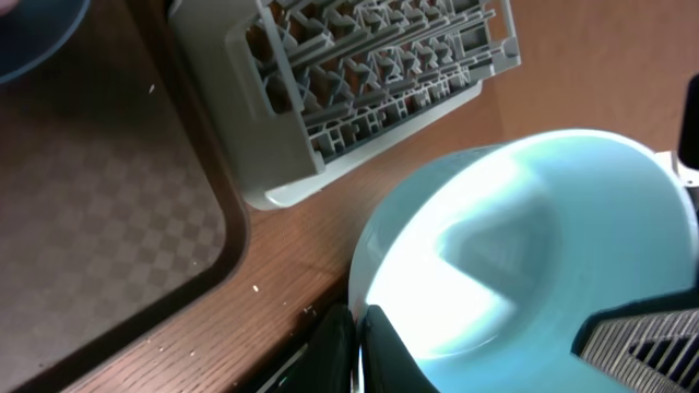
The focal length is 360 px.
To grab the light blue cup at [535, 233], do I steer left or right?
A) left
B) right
B

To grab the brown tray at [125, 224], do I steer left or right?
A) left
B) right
A

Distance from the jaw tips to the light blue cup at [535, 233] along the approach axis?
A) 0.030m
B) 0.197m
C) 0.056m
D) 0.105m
C

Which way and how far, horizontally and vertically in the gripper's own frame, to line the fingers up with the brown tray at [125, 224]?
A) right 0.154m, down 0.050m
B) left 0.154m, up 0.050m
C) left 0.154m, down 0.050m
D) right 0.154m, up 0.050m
C

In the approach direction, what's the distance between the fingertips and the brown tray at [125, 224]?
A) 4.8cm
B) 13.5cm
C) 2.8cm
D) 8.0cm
B

